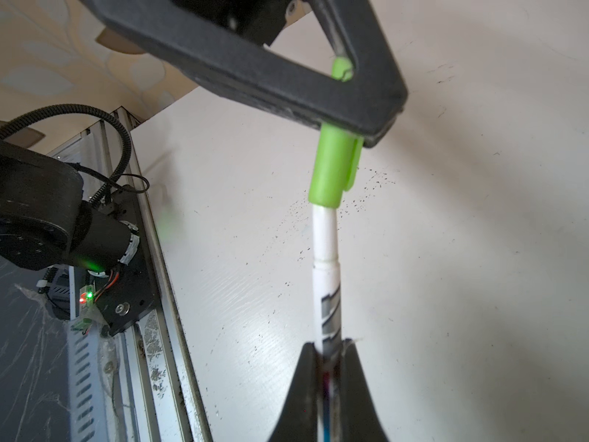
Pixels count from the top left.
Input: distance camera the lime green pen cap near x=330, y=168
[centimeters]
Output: 7.6 centimeters.
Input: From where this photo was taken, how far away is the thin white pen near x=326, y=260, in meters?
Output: 0.079 meters.
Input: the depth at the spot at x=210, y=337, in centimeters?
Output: 28.1 centimeters.
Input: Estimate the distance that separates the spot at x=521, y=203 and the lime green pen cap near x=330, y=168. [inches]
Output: 10.3 inches.
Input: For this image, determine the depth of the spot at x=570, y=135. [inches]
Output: 9.0 inches.
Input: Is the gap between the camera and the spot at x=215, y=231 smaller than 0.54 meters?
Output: Yes.
